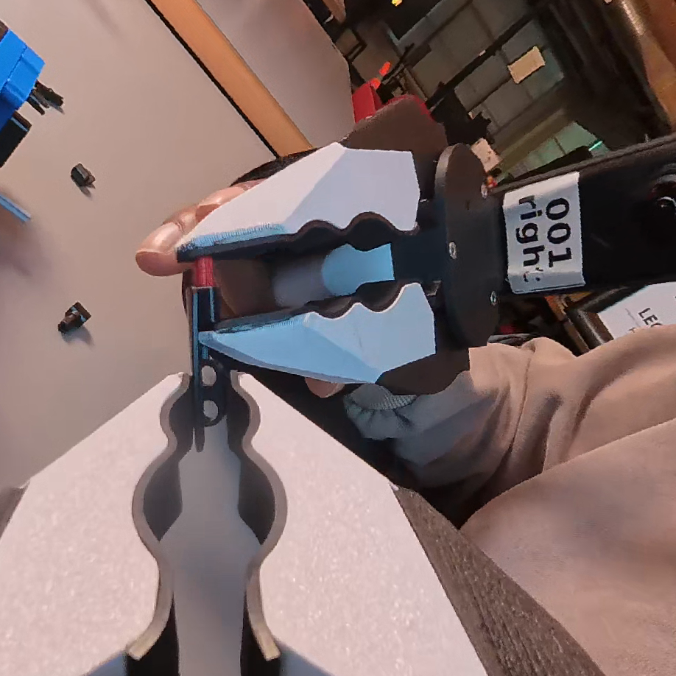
The point at (372, 49) or the point at (174, 140): which one is nearer the camera? The point at (174, 140), by the look of it.
For the point at (240, 120) and the point at (475, 503), how much farther from the camera is the first, in cm? The point at (240, 120) is farther by 19.6 cm.
what is distance of the point at (632, 624) to the camera
(in cm) 23.9 cm or so.
Of the point at (406, 590) and the point at (109, 37), is the latter farther from the camera? yes
How far is the point at (406, 590) to the point at (632, 624), in cm? I get 20.5 cm.
